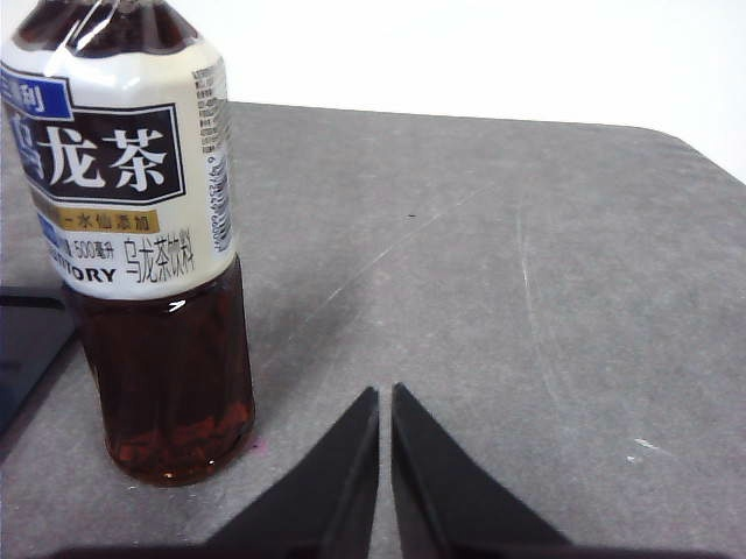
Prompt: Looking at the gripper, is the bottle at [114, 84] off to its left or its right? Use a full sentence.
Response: Relative to the gripper, the bottle at [114, 84] is on the left.

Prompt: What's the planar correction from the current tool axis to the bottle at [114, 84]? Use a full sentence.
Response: The sideways and vertical offset from the gripper's axis to the bottle at [114, 84] is 2.8 in to the left and 2.7 in up.

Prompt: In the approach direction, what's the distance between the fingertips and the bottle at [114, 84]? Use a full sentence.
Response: The gripper's remaining advance to be level with the bottle at [114, 84] is 1.8 in.

